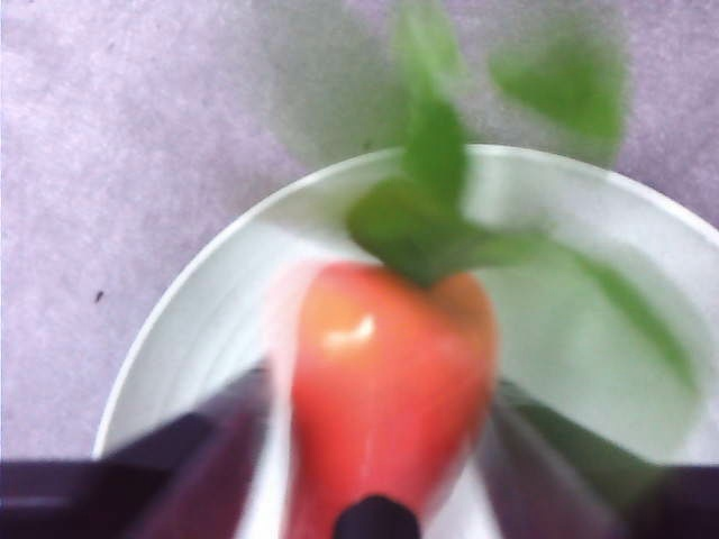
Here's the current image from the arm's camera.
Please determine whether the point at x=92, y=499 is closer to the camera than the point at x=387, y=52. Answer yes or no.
yes

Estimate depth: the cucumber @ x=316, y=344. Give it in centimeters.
I don't see a cucumber.

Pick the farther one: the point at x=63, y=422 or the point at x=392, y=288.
The point at x=63, y=422 sits farther back.

